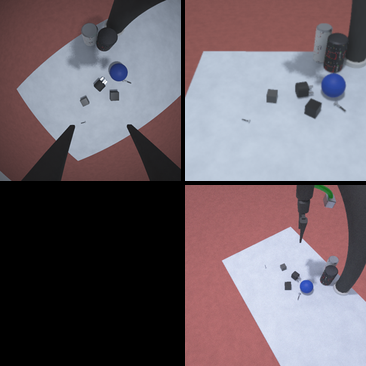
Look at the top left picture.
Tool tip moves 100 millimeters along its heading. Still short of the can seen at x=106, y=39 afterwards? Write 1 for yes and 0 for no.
1
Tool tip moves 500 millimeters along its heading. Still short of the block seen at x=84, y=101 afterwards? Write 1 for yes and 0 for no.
0
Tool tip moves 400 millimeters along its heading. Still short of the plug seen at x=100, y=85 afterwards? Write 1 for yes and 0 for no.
0
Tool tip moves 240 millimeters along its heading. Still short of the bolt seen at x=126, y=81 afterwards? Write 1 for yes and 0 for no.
1
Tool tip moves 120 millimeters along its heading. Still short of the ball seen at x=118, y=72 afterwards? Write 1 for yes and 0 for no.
1
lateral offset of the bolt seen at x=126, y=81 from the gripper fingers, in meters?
0.131 meters right, more or less.
